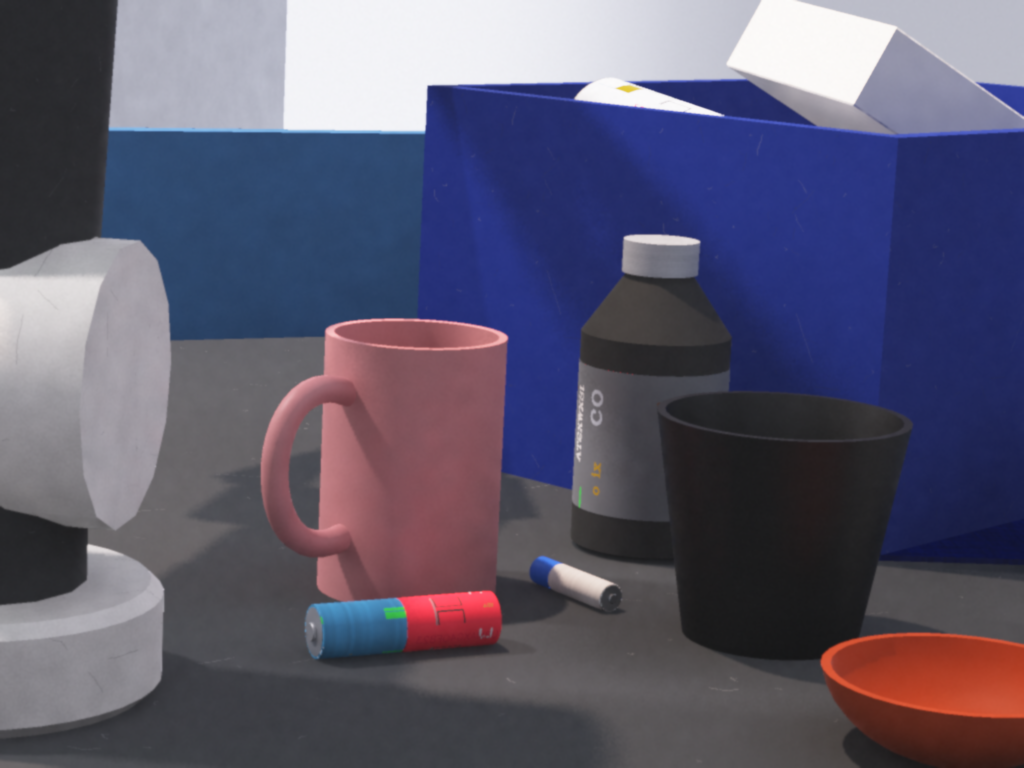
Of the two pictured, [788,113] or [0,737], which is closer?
[0,737]

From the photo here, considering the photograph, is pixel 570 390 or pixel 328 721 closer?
pixel 328 721

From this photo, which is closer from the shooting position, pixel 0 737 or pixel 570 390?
pixel 0 737

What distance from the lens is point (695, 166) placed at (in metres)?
1.037

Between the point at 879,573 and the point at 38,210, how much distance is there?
39.3cm

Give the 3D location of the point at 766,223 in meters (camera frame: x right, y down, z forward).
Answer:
(0.103, -0.065, 1.014)

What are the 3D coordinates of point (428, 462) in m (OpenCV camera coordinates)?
(-0.030, 0.028, 0.889)

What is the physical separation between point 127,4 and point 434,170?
178.45 inches

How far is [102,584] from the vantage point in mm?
783

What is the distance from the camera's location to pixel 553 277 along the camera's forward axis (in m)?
1.098

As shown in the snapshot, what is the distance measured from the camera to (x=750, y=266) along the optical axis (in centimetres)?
102.2

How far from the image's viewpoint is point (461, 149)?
1.129 meters

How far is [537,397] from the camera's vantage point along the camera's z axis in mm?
1112

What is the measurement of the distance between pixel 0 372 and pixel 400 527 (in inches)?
8.11

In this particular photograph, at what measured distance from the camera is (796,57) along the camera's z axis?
114.8cm

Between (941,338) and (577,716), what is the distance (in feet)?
0.972

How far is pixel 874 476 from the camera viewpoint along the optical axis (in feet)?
2.779
